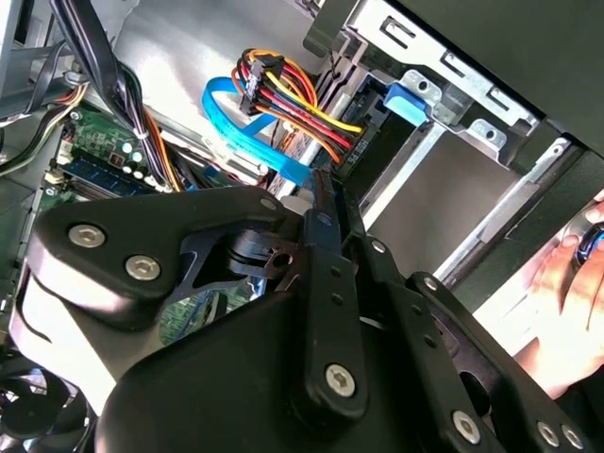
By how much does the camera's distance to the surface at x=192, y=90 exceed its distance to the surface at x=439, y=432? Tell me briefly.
Estimated 22.5 centimeters.
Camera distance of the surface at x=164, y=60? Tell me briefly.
Close to 28.0 centimeters.
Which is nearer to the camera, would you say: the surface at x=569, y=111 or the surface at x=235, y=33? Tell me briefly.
The closer one is the surface at x=569, y=111.
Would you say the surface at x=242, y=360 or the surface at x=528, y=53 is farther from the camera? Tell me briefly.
It's the surface at x=528, y=53.
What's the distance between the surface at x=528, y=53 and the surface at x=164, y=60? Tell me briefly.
I'd say 24.7 centimeters.
